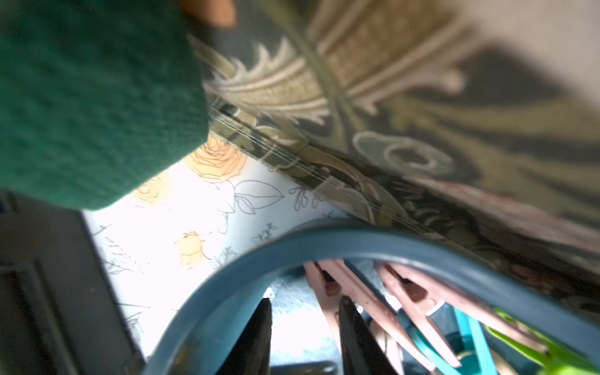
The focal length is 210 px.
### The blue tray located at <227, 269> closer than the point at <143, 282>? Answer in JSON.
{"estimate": true}

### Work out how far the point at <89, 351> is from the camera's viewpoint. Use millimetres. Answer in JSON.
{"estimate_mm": 101}

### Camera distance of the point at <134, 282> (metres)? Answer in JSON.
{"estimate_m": 0.119}

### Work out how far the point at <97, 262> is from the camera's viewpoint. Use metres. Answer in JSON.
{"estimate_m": 0.116}

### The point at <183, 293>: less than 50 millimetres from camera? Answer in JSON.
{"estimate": false}

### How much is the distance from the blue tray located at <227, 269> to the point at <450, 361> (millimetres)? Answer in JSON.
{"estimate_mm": 109}

